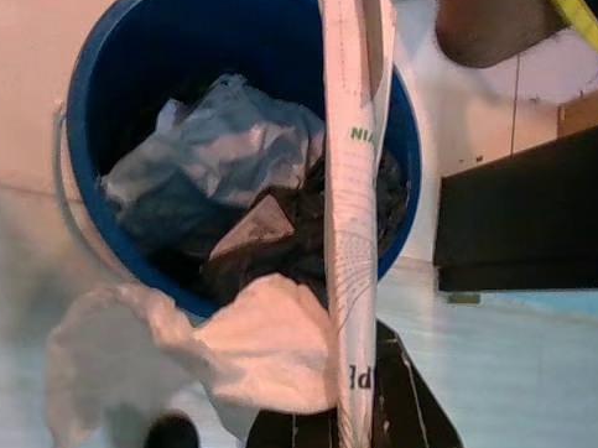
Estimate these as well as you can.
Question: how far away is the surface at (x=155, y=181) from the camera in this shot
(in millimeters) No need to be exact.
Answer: The distance from the camera to the surface at (x=155, y=181) is 490 millimeters.

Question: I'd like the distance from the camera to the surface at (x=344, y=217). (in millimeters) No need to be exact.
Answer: The surface at (x=344, y=217) is at a depth of 81 millimeters.

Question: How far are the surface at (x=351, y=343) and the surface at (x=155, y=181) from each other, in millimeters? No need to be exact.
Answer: In the real scene, the surface at (x=351, y=343) and the surface at (x=155, y=181) are separated by 445 millimeters, point to point.

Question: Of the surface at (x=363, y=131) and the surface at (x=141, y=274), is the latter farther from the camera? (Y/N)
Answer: Y

